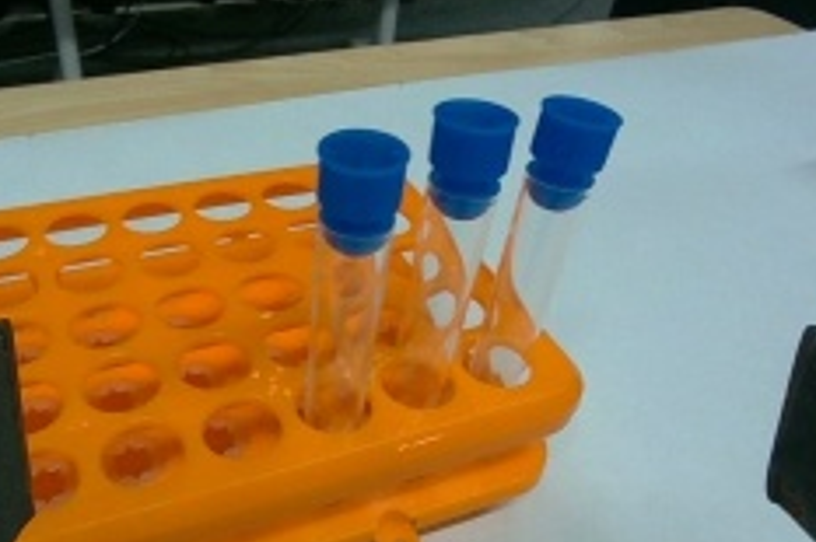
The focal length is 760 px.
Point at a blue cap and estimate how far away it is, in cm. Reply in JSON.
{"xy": [365, 155], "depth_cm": 13.6}
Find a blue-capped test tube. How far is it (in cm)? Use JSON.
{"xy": [471, 138], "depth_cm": 13.9}
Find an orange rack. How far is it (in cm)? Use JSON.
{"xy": [197, 494], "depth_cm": 15.9}
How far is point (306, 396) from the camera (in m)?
0.175
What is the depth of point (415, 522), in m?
0.194
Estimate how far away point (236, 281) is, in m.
0.211
